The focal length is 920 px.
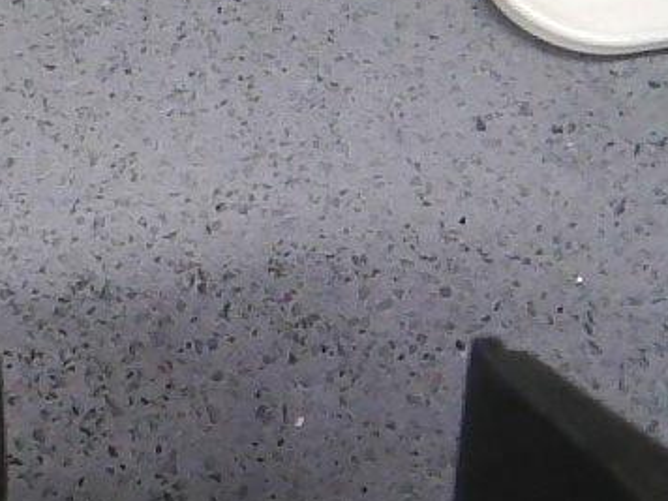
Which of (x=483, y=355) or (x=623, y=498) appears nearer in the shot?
(x=623, y=498)

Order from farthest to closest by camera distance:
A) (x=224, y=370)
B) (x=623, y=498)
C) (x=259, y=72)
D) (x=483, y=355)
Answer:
(x=259, y=72)
(x=224, y=370)
(x=483, y=355)
(x=623, y=498)

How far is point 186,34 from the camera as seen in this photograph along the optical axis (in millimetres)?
244

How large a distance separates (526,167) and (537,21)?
41 mm

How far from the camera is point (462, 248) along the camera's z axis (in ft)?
0.78

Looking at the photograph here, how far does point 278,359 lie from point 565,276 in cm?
7.5

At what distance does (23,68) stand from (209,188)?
2.36 inches

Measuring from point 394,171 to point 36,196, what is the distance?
92 mm

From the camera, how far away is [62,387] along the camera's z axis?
0.695 feet

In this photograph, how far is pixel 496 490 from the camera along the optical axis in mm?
107

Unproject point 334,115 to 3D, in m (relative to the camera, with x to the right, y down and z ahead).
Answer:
(0.000, -0.036, 0.243)

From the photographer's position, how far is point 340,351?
22.4 cm

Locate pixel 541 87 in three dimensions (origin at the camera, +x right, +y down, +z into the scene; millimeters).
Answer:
(55, -44, 254)

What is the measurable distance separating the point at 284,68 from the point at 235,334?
0.244ft

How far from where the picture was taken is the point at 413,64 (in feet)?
0.82

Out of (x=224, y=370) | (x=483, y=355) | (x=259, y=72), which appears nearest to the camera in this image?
(x=483, y=355)

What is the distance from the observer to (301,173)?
0.777ft

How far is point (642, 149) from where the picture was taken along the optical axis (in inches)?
9.93

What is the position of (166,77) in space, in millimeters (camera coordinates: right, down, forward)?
(-44, -46, 240)

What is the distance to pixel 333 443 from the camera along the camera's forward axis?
0.711 ft

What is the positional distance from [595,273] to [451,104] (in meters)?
0.06

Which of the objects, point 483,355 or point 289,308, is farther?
point 289,308

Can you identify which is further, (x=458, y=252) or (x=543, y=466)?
(x=458, y=252)
